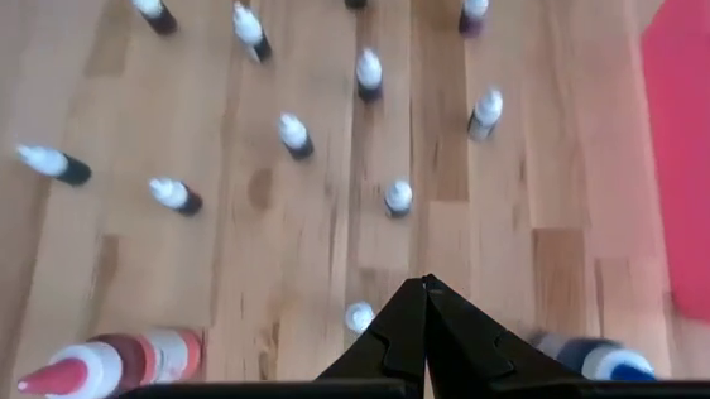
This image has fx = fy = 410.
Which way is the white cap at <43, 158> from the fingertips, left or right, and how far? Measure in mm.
Left 239 mm.

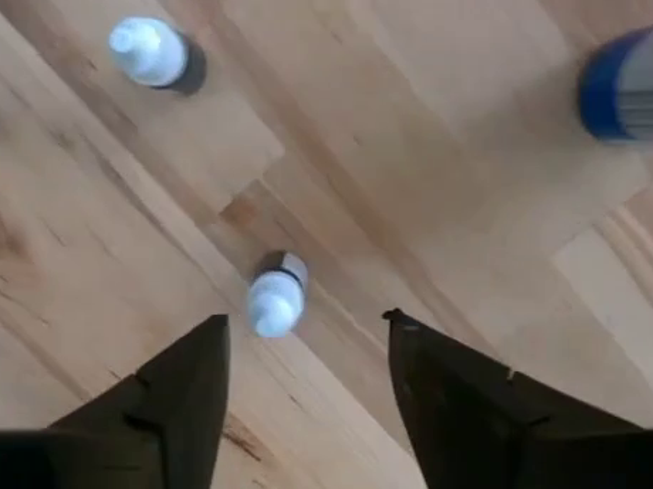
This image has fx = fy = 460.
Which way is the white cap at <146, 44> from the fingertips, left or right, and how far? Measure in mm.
Left 42 mm.

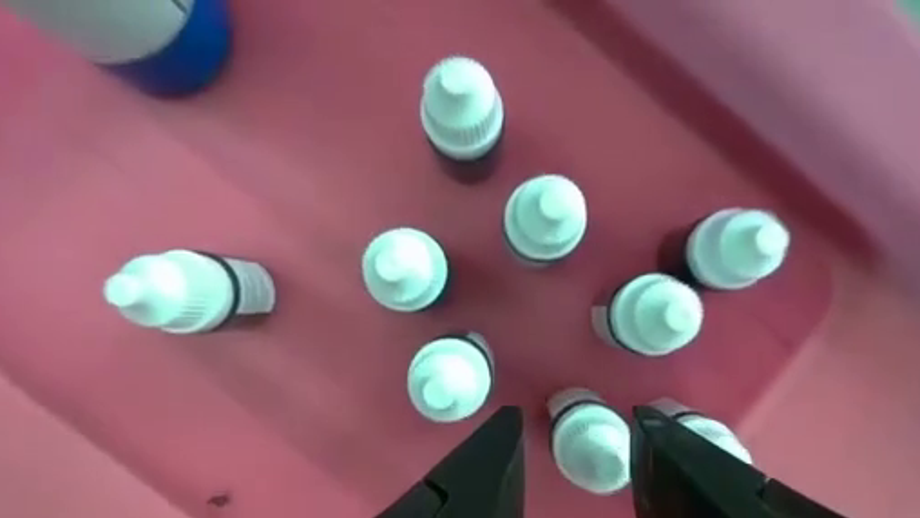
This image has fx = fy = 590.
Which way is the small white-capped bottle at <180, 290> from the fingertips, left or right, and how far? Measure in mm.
Left 78 mm.

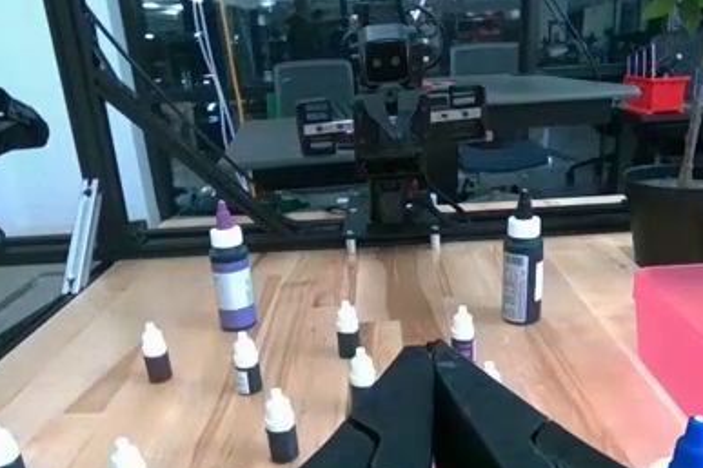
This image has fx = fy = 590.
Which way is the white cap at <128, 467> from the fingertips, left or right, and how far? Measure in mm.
Left 149 mm.

